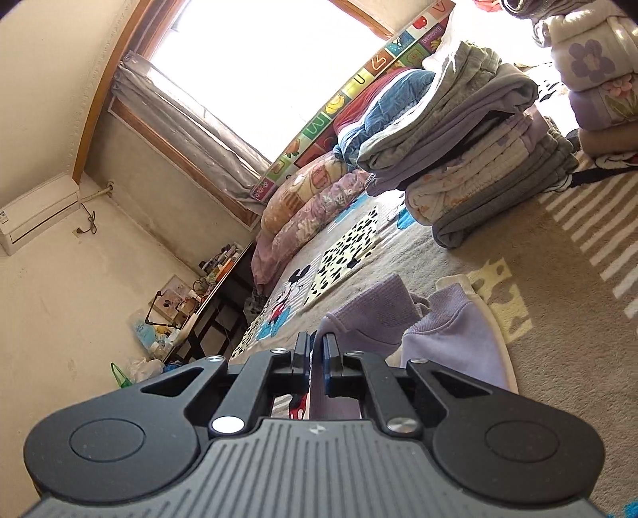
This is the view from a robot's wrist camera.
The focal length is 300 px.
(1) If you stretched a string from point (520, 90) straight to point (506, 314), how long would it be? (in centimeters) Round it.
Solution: 25 centimeters
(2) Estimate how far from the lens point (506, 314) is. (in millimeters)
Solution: 246 millimeters
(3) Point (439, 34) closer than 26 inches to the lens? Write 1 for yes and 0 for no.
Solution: 0
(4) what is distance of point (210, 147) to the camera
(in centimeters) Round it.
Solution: 162 centimeters
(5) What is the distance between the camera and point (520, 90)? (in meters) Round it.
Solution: 0.23 meters
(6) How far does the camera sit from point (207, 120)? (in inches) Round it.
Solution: 61 inches
